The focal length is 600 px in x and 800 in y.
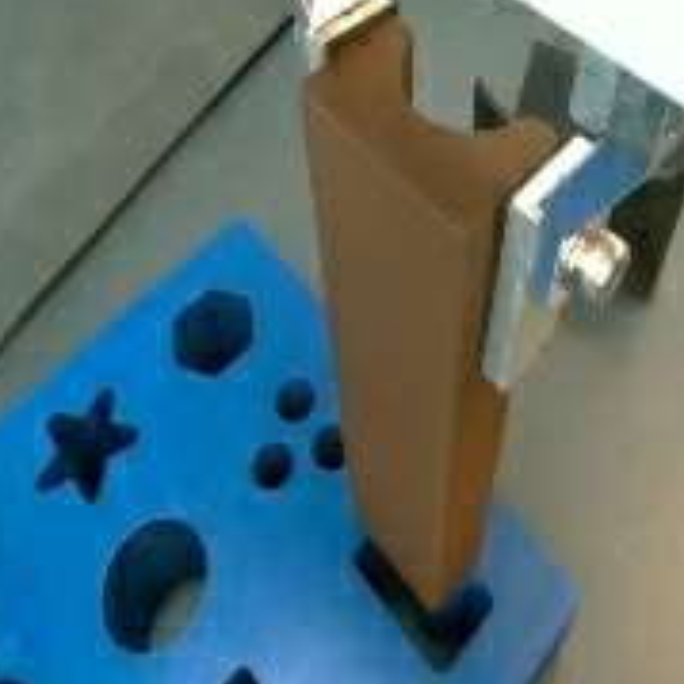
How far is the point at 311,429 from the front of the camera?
26.7 cm

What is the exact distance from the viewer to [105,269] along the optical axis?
0.403m

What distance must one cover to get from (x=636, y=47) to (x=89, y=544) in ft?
0.812

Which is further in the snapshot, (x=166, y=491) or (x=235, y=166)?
(x=235, y=166)

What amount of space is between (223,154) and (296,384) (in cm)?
20.8

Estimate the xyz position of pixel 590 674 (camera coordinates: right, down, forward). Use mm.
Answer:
(109, 110, 249)

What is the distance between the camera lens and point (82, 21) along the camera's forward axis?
1.370 ft

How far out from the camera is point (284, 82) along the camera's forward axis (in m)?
0.478

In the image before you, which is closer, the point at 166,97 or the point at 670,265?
the point at 670,265

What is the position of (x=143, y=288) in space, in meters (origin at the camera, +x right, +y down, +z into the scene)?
(-0.125, -0.025, 0.391)

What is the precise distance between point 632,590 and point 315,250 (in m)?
0.236

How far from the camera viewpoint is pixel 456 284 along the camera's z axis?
0.113 meters

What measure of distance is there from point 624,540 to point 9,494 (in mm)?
283

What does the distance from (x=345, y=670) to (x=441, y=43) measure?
0.386m

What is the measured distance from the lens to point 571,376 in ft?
1.058

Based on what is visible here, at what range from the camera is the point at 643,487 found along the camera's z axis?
286mm

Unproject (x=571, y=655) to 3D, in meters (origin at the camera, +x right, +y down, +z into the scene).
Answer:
(0.102, 0.105, 0.254)

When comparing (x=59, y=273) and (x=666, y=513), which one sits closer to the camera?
(x=666, y=513)

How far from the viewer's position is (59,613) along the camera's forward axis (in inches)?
9.51

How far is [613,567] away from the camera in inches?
10.62

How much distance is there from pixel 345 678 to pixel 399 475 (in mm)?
73

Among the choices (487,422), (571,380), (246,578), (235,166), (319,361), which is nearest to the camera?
(487,422)

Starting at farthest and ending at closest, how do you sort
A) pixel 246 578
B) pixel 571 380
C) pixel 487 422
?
pixel 571 380, pixel 246 578, pixel 487 422
